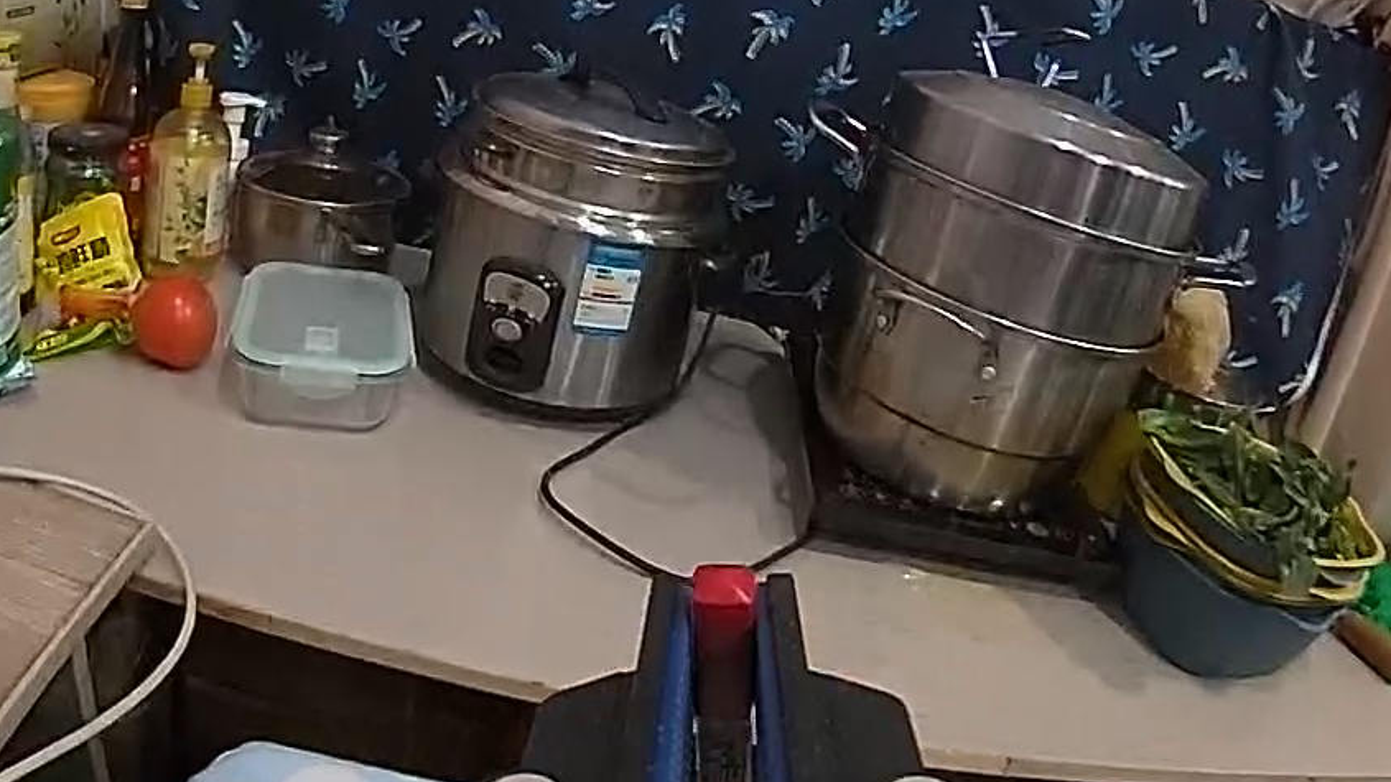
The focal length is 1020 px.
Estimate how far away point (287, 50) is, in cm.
102.8
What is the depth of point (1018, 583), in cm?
80.6
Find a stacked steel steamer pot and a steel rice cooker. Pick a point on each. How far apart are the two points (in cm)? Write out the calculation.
Stacked steel steamer pot: at (1009, 293), depth ≈ 72.0 cm
Steel rice cooker: at (576, 244), depth ≈ 78.0 cm
Offset in the image plane ≈ 32.5 cm
Depth offset = 78.0 − 72.0 = 6.0 cm
Straight-line distance = √(offset in the image plane² + depth offset²) = √(32.5² + 6.0²) = 33.0 cm
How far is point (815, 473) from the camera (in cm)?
80.0
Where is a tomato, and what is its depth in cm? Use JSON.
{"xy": [173, 318], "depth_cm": 73.5}
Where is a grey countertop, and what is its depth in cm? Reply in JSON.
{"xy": [458, 524], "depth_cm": 68.5}
